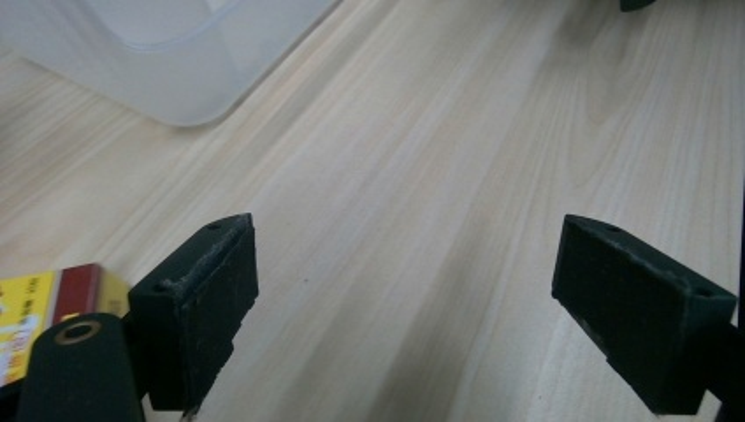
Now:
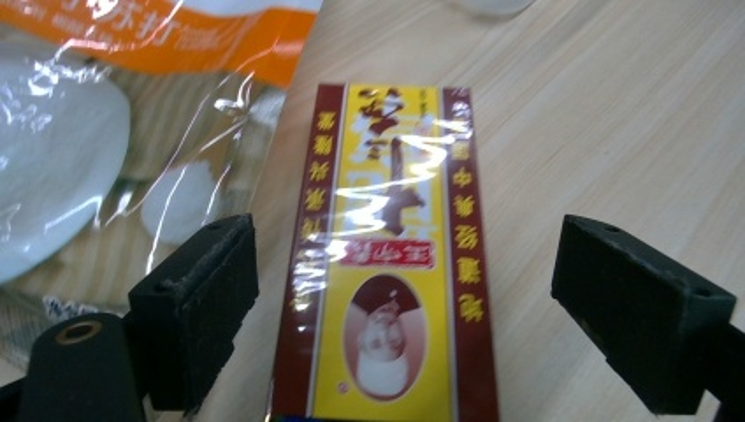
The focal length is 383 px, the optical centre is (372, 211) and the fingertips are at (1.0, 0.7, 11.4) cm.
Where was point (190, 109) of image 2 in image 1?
out of view
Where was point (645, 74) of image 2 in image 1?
[360, 164]
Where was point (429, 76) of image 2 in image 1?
[111, 219]
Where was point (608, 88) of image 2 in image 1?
[319, 190]
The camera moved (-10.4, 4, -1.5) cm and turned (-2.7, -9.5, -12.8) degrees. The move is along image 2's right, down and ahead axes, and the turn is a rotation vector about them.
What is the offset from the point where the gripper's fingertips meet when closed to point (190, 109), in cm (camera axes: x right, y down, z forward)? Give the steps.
Same point in image 1: out of view, so can't triangulate
Depth by eye ~ 13.2 cm
Right of the camera = (x - centre x) * depth / focal length = (190 - 372) * 13.2 / 383 = -6.3 cm
Down from the camera = (y - centre y) * depth / focal length = (109 - 211) * 13.2 / 383 = -3.5 cm
Offset = (right, down, depth) - fingertips = (-6.3, -3.5, 13.2) - (1.0, 0.7, 11.4) = (-7.3, -4.2, 1.8) cm
If I closed now, would that point be between the fingertips? no
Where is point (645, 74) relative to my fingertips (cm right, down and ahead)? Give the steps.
Same point in image 1: (360, 164)
Lens distortion: small
Corrected for the turn = (360, 164) rotated by (2.7, 9.5, 12.8) degrees = (436, 151)
Shift in x = 436 - 645 = -209 px
Pixels from centre = 436 - 372 = 64 px
Depth = (focal length * move right - pixels from centre * move ahead) / shift = (383 * (-10.4) - 64 * (-1.5)) / (-209) = (-3983.2 - (-96)) / (-209) = -3887.2 / (-209) = 18.6 cm
Right of the camera = (x - centre x) * depth / focal length = (645 - 372) * 18.6 / 383 = 13.3 cm
Down from the camera = (y - centre y) * depth / focal length = (74 - 211) * 18.6 / 383 = -6.7 cm
Offset = (right, down, depth) - fingertips = (13.3, -6.7, 18.6) - (1.0, 0.7, 11.4) = (12.3, -7.4, 7.2) cm
If I closed now, would that point be between the fingertips? no
